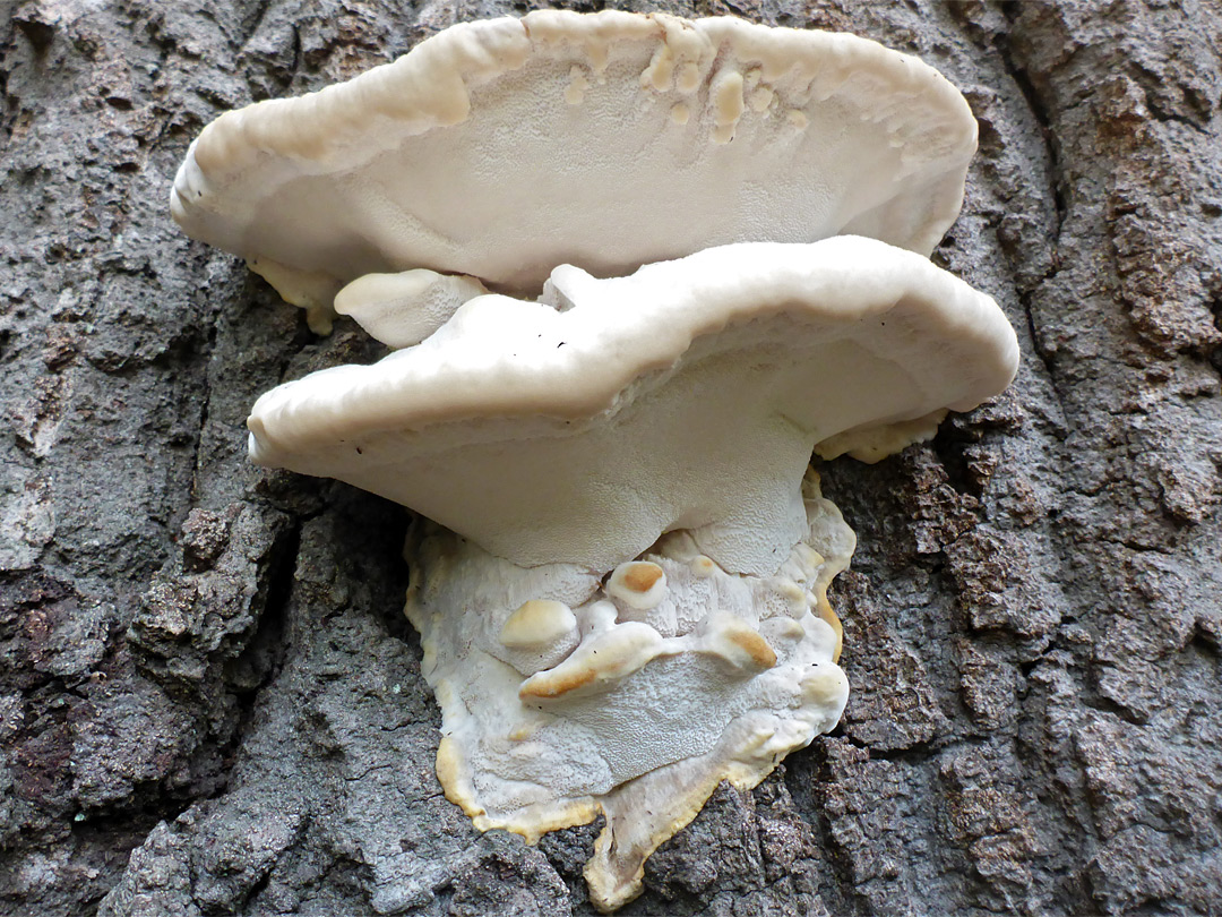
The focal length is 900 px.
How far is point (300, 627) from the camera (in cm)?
19.0
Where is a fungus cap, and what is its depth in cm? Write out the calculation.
Location: (581, 151)
Edge pixels: (178, 187), (972, 120)
Size in the image = √((972 - 178)² + (187 - 120)²) = 797 px
Actual size ≈ 14.5 cm
Depth = focal length · actual size / size in the image = 900 · 14.5 / 797 = 16.4 cm
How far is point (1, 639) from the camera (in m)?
0.174
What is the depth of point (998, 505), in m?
0.203
